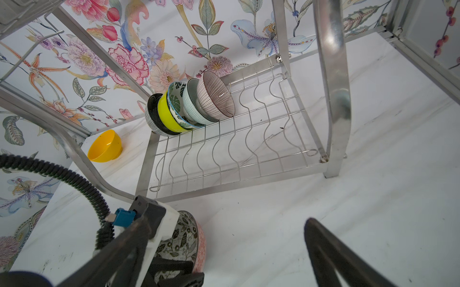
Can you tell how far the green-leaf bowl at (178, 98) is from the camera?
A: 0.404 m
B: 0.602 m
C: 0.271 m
A
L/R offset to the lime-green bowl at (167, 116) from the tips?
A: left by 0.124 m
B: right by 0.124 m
A
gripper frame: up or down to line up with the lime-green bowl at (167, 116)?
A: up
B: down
B
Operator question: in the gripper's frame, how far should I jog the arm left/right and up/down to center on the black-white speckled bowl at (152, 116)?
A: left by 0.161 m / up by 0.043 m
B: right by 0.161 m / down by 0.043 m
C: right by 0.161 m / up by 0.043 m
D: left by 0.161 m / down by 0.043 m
D
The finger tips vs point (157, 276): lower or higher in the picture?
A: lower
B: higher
B
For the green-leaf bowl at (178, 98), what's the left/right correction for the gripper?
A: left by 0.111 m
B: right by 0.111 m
A
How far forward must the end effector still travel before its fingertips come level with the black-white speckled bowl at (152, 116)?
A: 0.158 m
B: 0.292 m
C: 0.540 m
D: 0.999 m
B
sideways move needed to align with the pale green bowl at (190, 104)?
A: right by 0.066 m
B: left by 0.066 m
B
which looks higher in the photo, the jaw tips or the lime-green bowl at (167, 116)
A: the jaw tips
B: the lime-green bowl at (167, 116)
B
